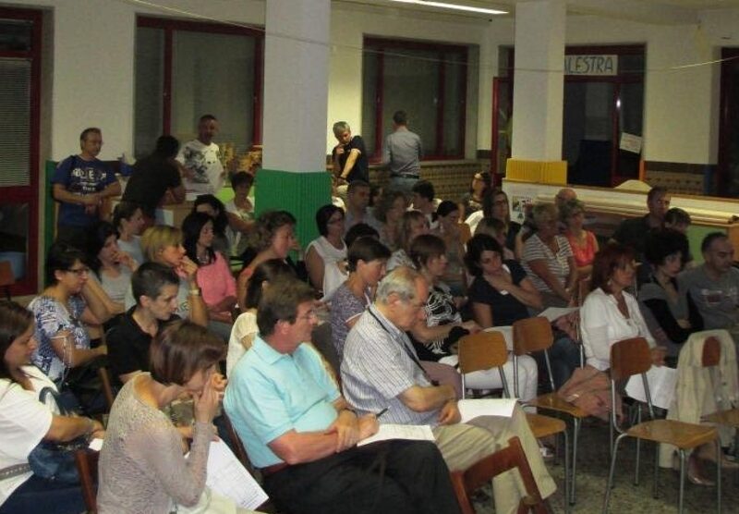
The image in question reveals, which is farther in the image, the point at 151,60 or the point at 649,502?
the point at 151,60

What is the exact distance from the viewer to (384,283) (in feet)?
14.6

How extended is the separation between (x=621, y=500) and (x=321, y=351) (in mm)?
1584

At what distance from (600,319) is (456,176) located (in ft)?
31.4

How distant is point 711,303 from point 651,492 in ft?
4.32

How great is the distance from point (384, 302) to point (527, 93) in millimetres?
7834

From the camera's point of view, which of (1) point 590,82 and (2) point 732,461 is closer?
(2) point 732,461

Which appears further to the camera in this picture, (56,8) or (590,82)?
(590,82)

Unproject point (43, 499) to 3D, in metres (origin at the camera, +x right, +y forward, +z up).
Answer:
(-1.09, 3.75, -0.81)

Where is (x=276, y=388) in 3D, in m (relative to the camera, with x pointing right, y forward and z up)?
(-0.32, 3.86, -0.45)

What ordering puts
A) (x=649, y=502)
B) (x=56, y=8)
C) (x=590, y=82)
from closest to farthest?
(x=649, y=502) < (x=56, y=8) < (x=590, y=82)

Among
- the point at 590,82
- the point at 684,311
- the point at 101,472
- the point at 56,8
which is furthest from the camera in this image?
the point at 590,82

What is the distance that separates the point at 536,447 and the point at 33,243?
21.1 ft

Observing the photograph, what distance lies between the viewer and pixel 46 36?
9.80 metres

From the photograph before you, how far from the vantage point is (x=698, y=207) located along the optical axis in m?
11.2

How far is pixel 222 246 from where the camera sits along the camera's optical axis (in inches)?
304

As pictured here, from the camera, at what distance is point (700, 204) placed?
441 inches

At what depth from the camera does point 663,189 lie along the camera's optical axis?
890 centimetres

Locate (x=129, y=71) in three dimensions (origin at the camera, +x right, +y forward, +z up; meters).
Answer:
(-2.25, 10.53, 1.74)

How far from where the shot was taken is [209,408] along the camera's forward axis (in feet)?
11.3

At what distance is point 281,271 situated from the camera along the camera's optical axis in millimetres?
5113

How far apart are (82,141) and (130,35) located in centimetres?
223

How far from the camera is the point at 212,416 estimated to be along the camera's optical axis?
3457 millimetres
